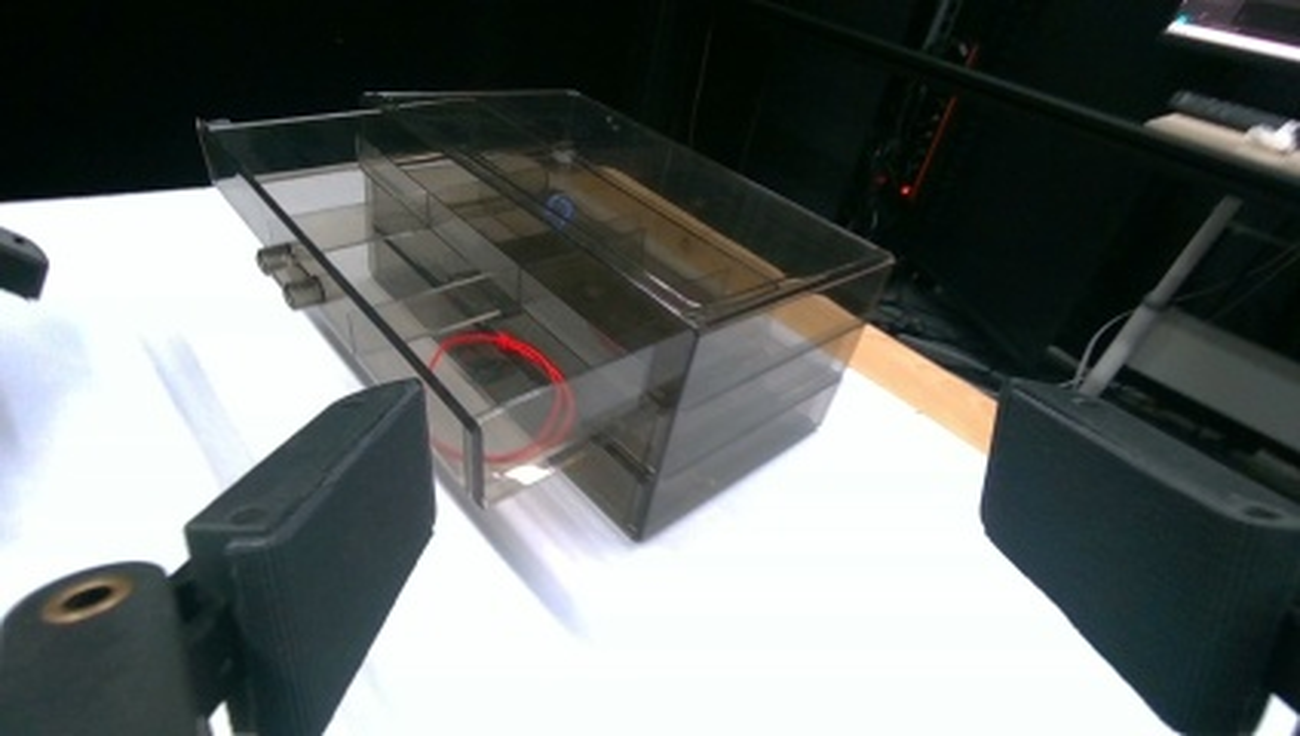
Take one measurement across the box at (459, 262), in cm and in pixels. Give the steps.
Actual span ≈ 30.1 cm
Endpoints: (201, 129), (797, 437)
Apparent span = √((797 - 201)² + (437 - 129)²) = 671 px
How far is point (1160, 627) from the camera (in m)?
0.07
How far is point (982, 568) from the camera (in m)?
0.30
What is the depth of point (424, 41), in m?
1.09
